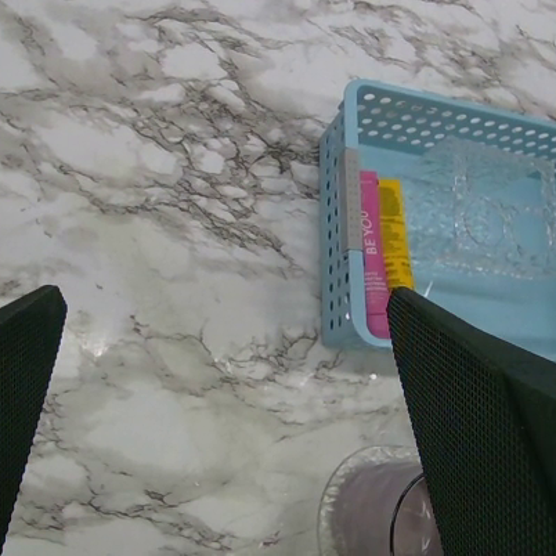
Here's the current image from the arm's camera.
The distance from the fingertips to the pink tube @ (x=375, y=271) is 304 millimetres.
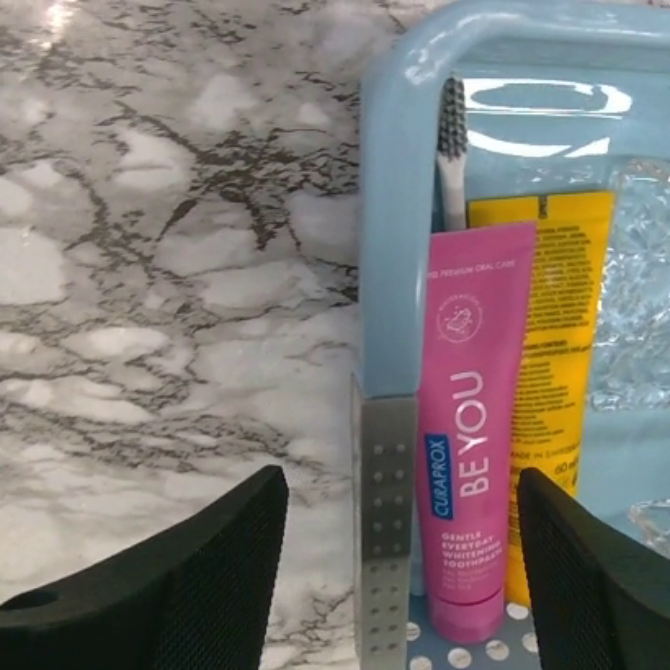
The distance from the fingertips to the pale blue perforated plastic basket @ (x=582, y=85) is 125 millimetres.
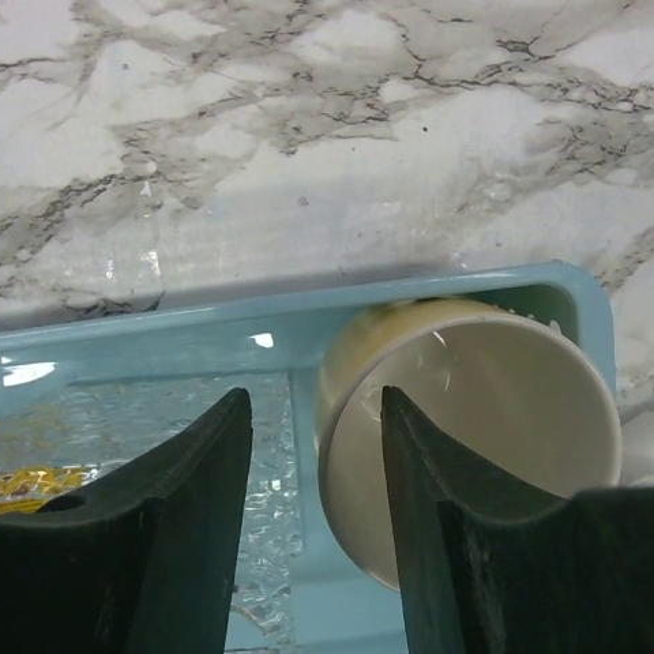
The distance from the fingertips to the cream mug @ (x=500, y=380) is 70 millimetres.
